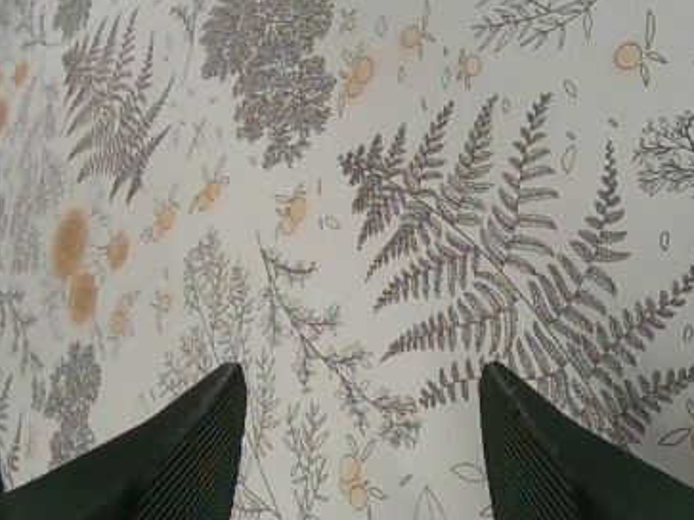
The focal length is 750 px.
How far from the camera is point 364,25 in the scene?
0.298m

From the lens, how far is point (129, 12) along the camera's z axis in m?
0.440

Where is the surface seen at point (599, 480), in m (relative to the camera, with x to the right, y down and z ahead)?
(0.030, 0.026, 0.086)

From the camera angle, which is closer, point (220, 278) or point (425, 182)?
point (425, 182)

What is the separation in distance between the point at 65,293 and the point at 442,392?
268 mm

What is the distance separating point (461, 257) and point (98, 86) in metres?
0.294

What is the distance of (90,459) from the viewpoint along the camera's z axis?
0.318 ft

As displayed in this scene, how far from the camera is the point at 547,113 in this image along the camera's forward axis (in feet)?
0.761

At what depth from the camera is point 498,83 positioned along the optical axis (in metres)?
0.248

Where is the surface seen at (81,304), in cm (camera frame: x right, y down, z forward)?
(-14.5, 2.5, 41.2)

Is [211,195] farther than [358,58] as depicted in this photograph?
Yes

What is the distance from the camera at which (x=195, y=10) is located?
39.0cm

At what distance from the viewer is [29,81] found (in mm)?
523

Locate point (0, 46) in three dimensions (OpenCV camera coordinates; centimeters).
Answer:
(-26.2, -16.1, 57.8)

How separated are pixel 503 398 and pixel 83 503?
0.070 m

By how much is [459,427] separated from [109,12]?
1.152 feet

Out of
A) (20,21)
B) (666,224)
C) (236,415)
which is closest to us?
(236,415)

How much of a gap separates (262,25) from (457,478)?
0.727 feet

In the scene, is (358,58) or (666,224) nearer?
(666,224)

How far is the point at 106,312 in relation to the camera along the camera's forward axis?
0.392 meters

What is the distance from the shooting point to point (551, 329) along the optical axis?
0.710 feet

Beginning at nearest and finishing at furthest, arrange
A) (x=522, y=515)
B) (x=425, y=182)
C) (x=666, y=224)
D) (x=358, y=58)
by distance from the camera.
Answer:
(x=522, y=515), (x=666, y=224), (x=425, y=182), (x=358, y=58)

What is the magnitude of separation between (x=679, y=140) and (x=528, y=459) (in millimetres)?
133
